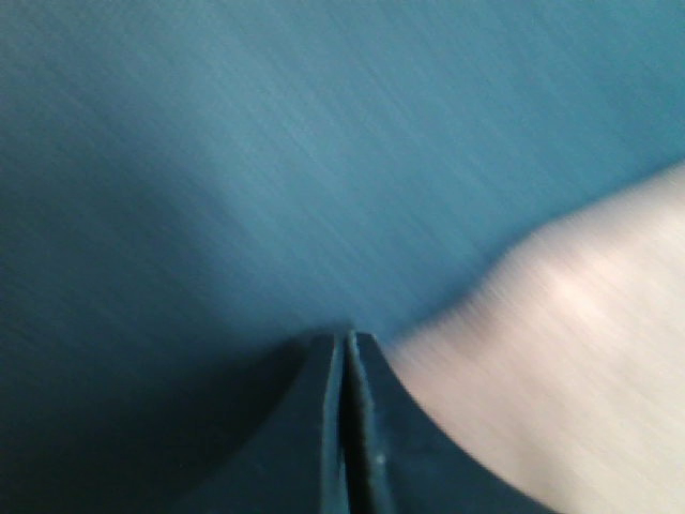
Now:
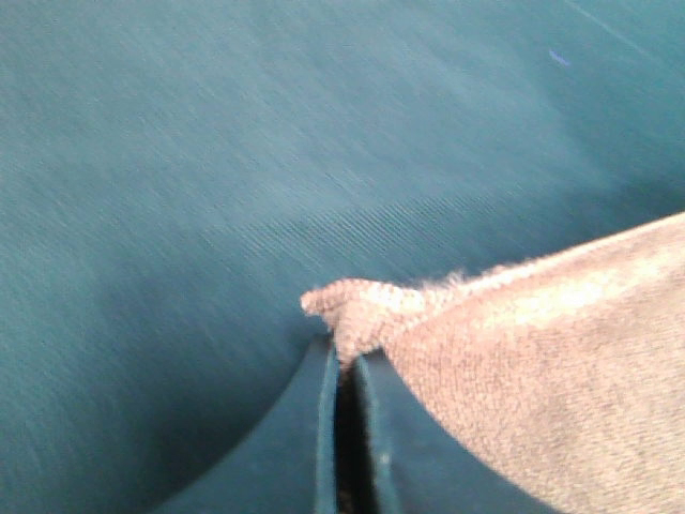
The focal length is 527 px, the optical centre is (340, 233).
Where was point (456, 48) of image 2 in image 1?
out of view
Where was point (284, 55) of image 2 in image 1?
out of view
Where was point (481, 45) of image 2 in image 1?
out of view
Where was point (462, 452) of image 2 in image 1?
on the gripper
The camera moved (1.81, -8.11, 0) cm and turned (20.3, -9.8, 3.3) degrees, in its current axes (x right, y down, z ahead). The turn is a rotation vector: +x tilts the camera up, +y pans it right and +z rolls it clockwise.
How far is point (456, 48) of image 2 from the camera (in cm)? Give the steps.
Match in image 1: out of view, so can't triangulate
Depth by eye ≈ 28.9 cm
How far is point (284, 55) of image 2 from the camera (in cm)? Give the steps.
Match in image 1: out of view, so can't triangulate
Depth by eye ≈ 25.3 cm
